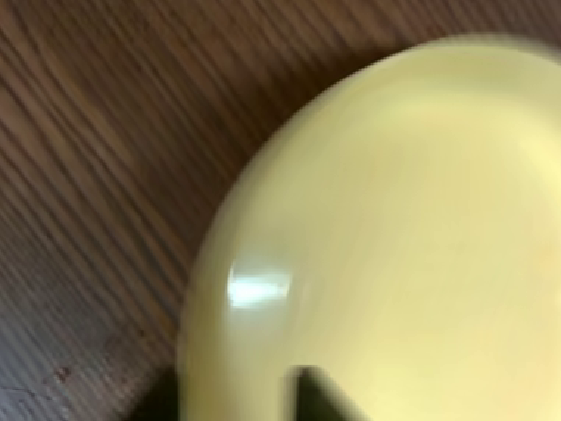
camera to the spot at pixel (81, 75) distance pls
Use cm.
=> 17.2
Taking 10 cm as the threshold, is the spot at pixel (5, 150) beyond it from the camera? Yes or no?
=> Yes.
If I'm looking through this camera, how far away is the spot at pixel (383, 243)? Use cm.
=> 16.9
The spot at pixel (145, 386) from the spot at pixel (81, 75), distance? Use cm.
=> 12.0
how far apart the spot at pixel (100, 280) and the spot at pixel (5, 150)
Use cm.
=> 5.9
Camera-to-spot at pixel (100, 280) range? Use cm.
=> 17.5
